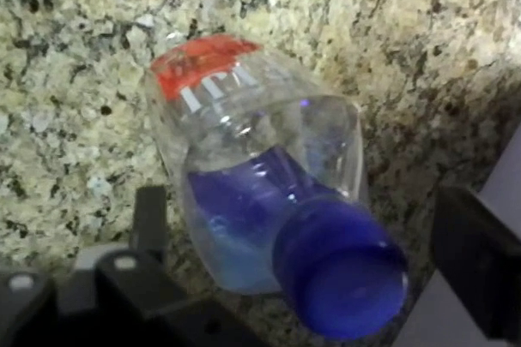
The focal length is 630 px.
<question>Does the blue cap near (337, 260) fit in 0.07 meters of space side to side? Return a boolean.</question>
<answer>true</answer>
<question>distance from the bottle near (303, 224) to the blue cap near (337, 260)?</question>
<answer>0.014 meters</answer>
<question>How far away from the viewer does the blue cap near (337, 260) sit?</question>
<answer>0.145 meters</answer>
